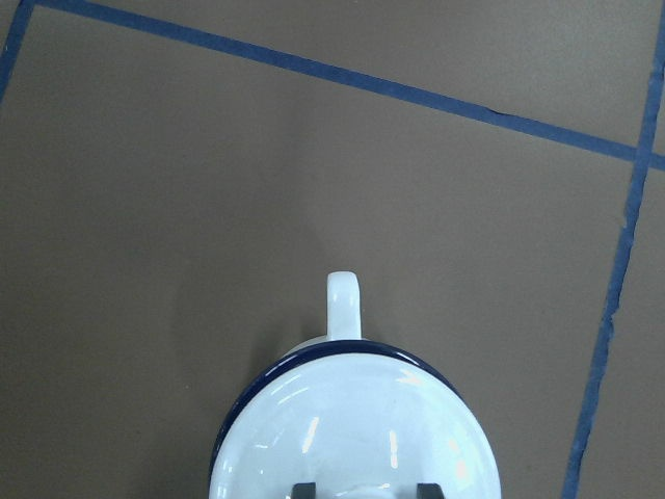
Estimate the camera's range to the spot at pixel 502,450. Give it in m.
Estimated at 0.284 m.

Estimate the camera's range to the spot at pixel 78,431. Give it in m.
Estimated at 0.274 m.

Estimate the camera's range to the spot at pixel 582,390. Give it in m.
Estimated at 0.289 m.

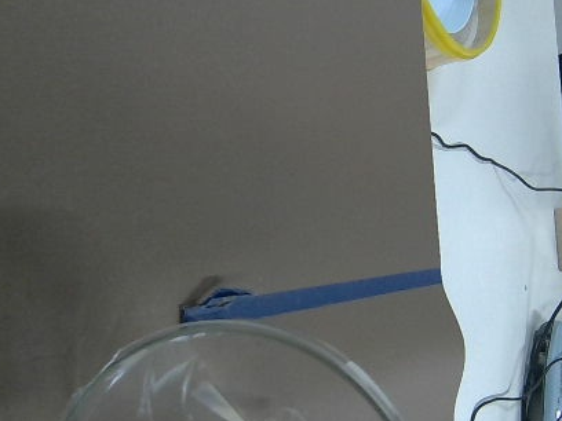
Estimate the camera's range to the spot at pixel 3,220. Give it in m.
Estimated at 0.190 m.

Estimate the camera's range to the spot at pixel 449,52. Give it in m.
Estimated at 0.565 m.

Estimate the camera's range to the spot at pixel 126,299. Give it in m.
Estimated at 0.222 m.

